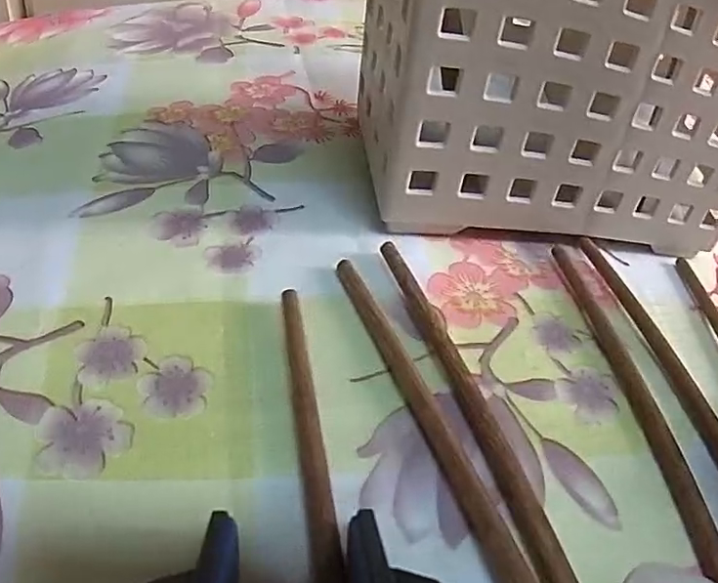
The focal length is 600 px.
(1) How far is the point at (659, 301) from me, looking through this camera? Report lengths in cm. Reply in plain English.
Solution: Close to 20.0 cm.
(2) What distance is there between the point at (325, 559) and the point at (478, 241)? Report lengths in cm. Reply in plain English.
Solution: Around 12.2 cm, point to point.
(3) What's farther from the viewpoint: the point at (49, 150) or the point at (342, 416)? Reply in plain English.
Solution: Probably the point at (49, 150).
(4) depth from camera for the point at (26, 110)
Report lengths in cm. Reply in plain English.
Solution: Maybe 24.2 cm.
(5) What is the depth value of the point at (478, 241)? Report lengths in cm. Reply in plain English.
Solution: Maybe 20.6 cm.
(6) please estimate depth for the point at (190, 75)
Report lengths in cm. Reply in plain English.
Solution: Around 27.0 cm.
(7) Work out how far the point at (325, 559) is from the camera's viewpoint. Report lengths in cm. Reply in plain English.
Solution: The camera is 12.3 cm from the point at (325, 559).
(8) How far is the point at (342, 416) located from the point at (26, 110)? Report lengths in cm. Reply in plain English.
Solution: Somewhere around 21.1 cm.
